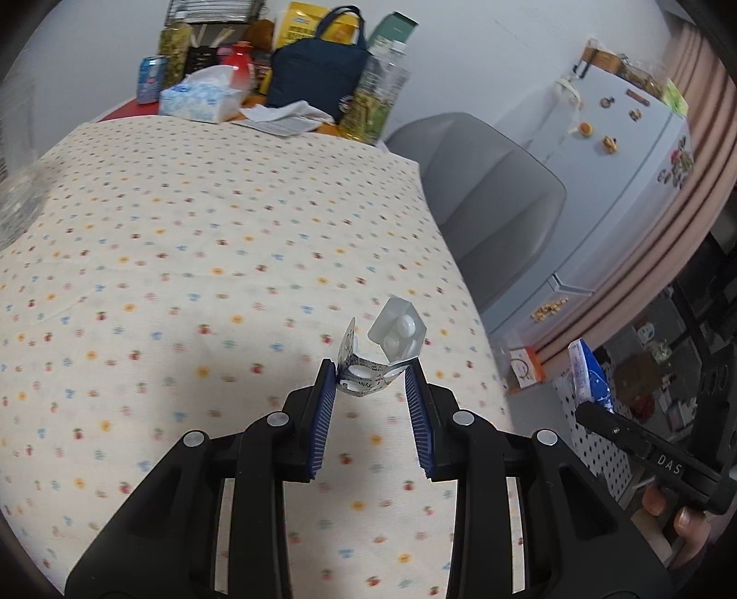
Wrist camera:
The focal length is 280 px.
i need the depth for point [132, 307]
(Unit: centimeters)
15.1
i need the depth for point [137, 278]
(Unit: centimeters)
16.5
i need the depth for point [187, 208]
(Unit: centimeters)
22.8
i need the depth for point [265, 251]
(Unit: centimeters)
23.4
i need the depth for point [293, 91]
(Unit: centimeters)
45.5
